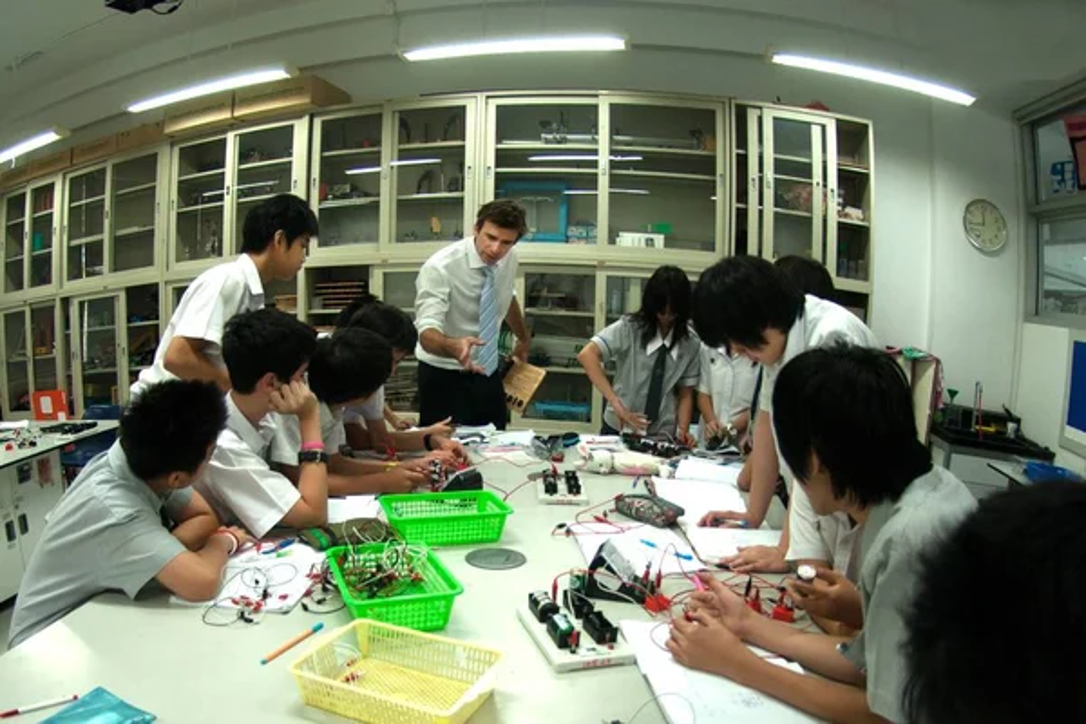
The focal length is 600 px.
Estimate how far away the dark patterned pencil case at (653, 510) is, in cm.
161.0
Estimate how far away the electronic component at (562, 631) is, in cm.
100.7
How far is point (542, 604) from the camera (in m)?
1.098
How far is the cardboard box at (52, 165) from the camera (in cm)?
538.3
